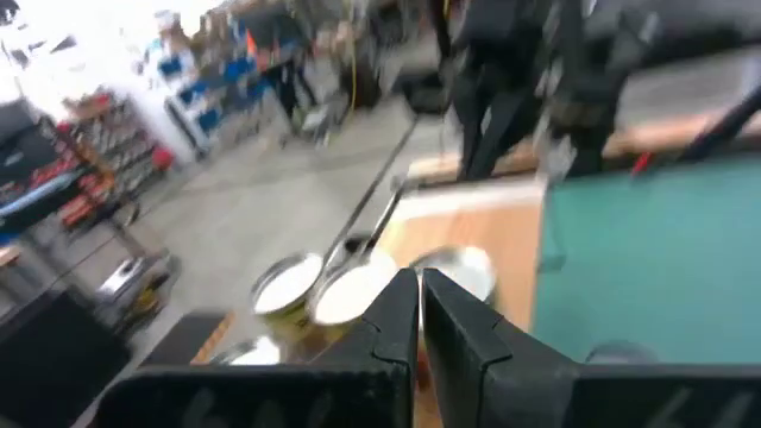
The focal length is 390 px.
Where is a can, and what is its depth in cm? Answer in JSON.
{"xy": [354, 283], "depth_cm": 28.0}
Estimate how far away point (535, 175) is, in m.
0.72
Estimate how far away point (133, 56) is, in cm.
476.2
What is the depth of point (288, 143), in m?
4.82
